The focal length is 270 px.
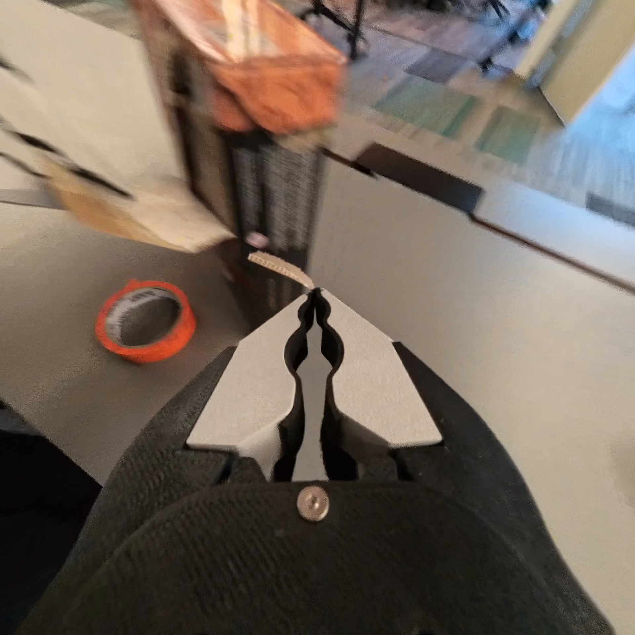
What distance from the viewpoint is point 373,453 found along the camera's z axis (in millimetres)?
66

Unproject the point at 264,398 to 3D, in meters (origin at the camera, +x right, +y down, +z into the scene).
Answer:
(-0.015, 0.023, 0.076)

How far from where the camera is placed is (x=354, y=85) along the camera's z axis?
7.906 feet

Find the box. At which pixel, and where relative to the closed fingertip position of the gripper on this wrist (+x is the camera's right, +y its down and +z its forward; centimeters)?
[275,78], offset (-1.6, -8.6, -4.3)

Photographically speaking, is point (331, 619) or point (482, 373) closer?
point (331, 619)

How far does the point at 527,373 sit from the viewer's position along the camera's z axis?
33.4 cm

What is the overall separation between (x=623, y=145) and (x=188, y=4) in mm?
3692

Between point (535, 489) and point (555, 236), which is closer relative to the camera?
point (535, 489)

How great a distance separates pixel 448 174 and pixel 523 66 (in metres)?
3.428

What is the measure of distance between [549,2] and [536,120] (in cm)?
104.4

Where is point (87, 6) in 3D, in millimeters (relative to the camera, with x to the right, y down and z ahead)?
(-2414, -3264, 2796)

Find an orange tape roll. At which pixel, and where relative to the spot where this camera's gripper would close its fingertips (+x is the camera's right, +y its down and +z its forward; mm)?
(146, 321), offset (-207, 18, 171)

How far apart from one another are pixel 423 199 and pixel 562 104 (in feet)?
10.764

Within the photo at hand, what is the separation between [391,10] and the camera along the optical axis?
11.781 feet

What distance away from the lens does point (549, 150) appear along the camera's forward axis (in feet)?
6.981

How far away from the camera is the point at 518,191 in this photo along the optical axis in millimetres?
525

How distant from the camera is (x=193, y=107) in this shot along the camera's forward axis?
13.1 centimetres

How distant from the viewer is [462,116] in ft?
7.497

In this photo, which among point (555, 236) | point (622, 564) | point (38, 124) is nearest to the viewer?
point (38, 124)
